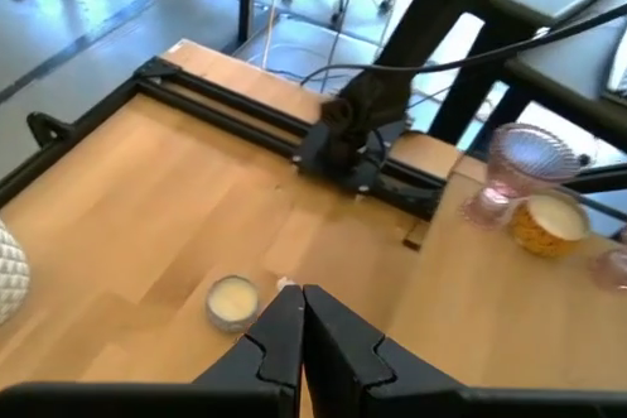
In standard image coordinates, is the x value of the cup greater than half the image width?
yes
A card covers exactly one half of the image, left or right. Which half must it be if the cup is showing?
left
